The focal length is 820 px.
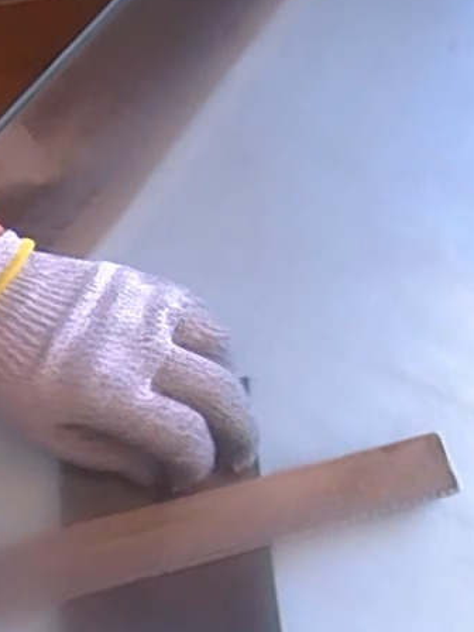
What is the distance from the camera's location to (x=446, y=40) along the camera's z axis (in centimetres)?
52.6

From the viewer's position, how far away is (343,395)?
42.5 cm

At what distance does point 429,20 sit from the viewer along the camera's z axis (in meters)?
0.532

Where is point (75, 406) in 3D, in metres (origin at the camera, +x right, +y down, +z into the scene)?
(-0.067, 0.037, 0.340)

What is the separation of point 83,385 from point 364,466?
0.452ft

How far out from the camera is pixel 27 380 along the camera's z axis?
1.117ft

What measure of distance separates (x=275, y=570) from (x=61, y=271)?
159 millimetres

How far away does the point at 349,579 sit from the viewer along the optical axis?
0.391m

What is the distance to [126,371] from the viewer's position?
34.1 cm

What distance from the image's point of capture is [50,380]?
338 millimetres

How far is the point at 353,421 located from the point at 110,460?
124 millimetres

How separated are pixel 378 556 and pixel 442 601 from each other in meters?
0.036

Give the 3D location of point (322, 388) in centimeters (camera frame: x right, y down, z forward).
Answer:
(4.2, 3.5, 42.7)

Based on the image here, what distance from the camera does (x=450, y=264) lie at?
461 mm

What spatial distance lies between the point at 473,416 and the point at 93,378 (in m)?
0.198

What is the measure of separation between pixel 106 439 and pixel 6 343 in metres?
0.059

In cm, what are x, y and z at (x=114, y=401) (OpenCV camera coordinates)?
(-5.0, 3.4, 33.7)

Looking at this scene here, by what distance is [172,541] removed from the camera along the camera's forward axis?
375 millimetres
